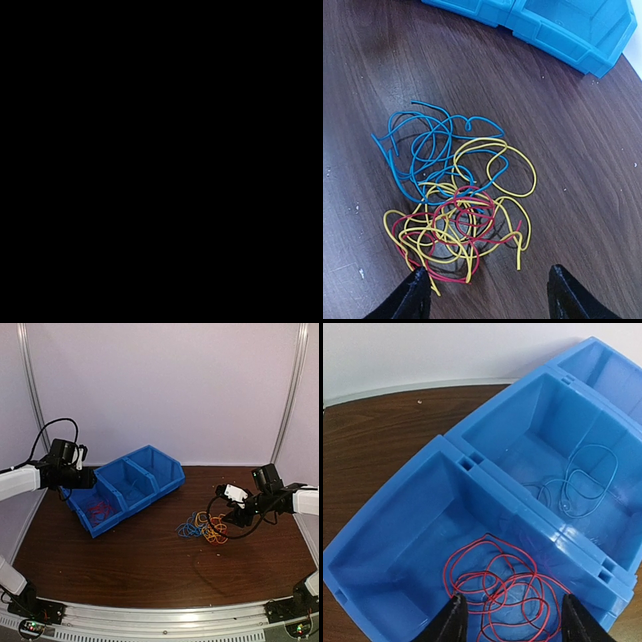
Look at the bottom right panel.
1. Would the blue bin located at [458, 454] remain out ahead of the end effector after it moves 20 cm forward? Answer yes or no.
no
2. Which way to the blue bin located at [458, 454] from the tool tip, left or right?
It's left for the blue bin located at [458, 454].
